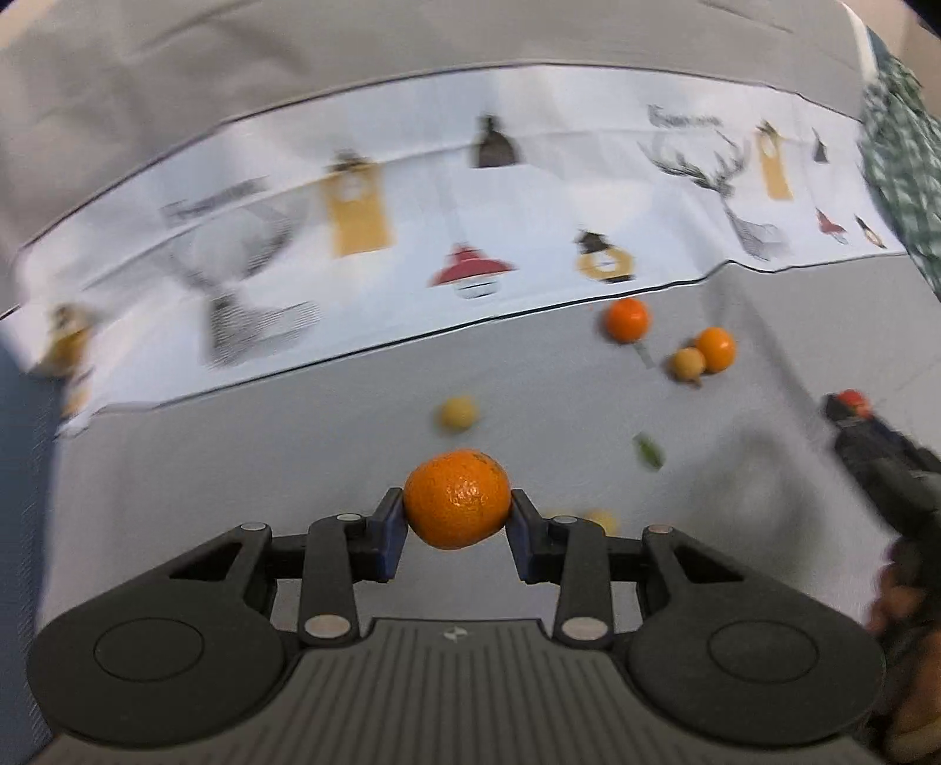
**Question:** What depth would a depth sensor at the camera report for the green leaf, in inches? Roughly is fine.
**Answer:** 12 inches.

**Question:** Estimate the camera's range to the small yellow fruit near (457,413). In inches, please. Roughly is fine.
**Answer:** 13 inches.

**Question:** Need depth of the tan round fruit near (687,363) from the camera. In inches, please. Roughly is fine.
**Answer:** 13 inches.

**Question:** Using depth, how far is the green leaf near (648,451) from the tan round fruit near (687,363), in inches? Roughly is fine.
**Answer:** 4 inches.

**Question:** What is the distance between the camera and the orange tangerine, in inches? Roughly is fine.
**Answer:** 5 inches.

